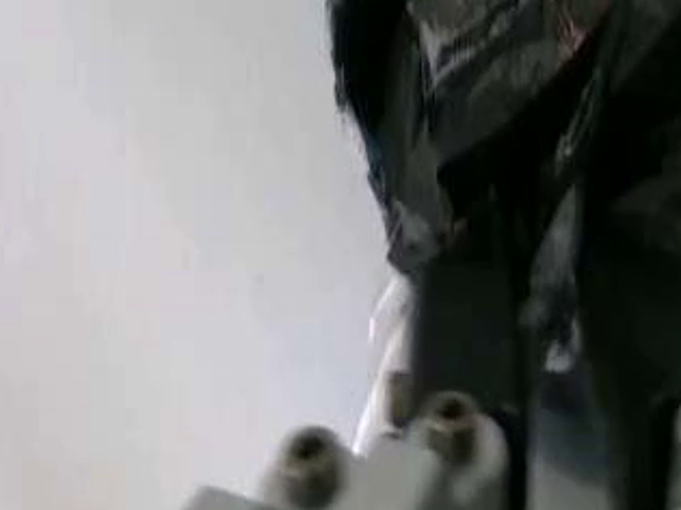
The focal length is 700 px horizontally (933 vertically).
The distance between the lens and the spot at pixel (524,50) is 4.4 inches.
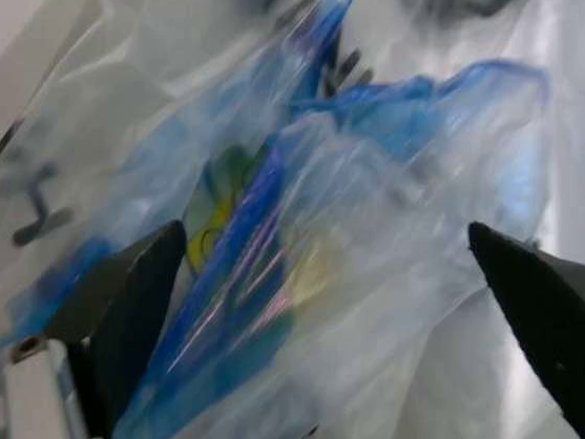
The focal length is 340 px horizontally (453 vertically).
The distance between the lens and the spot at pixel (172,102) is 9.2 inches.
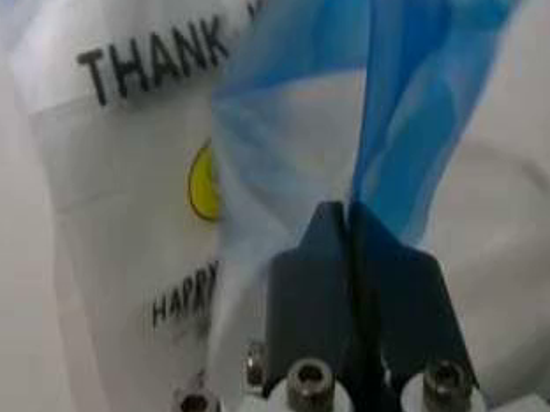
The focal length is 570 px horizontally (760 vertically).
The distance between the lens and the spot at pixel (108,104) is 15.8 inches.
